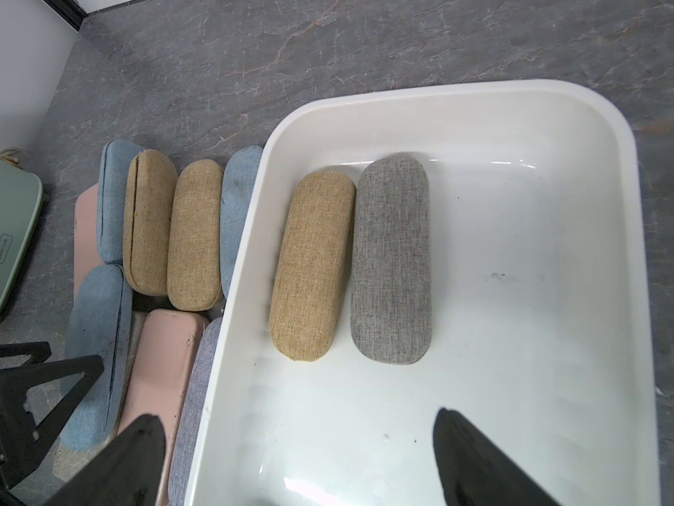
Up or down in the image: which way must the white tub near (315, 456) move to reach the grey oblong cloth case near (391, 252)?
up
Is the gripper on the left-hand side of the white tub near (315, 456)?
Yes
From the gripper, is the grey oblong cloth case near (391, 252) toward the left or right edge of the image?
right
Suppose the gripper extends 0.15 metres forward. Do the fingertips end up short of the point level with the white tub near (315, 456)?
No
